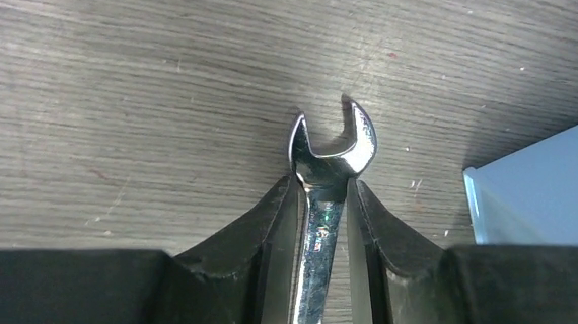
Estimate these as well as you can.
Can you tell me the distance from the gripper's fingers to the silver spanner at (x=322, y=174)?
0.004 metres
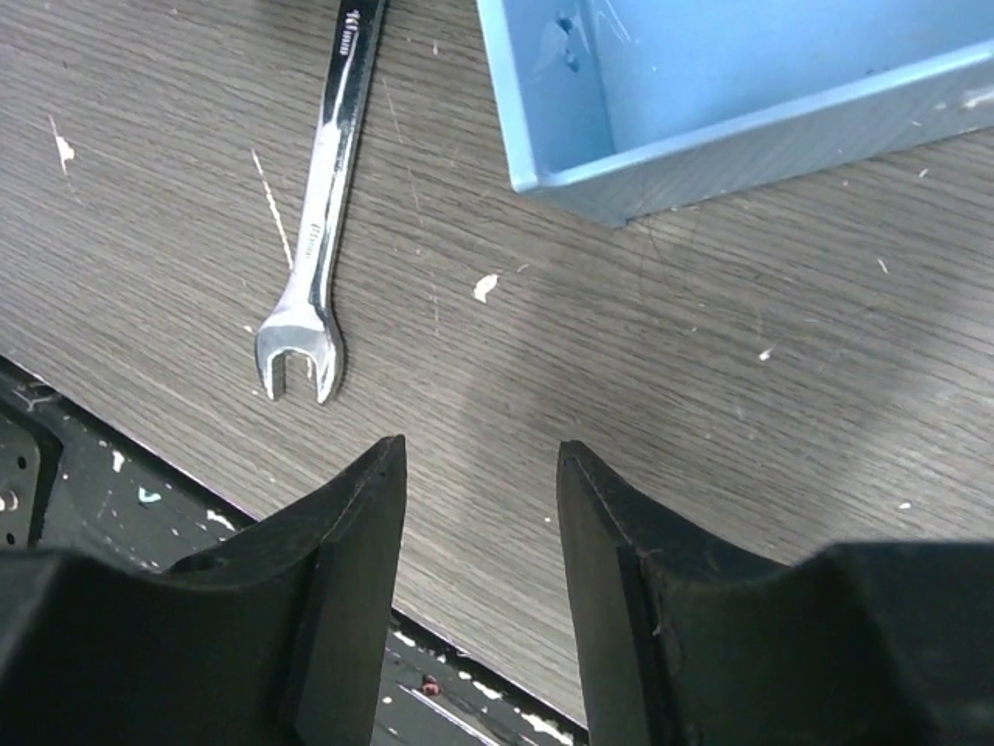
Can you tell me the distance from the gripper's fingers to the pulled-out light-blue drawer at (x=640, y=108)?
0.098 metres
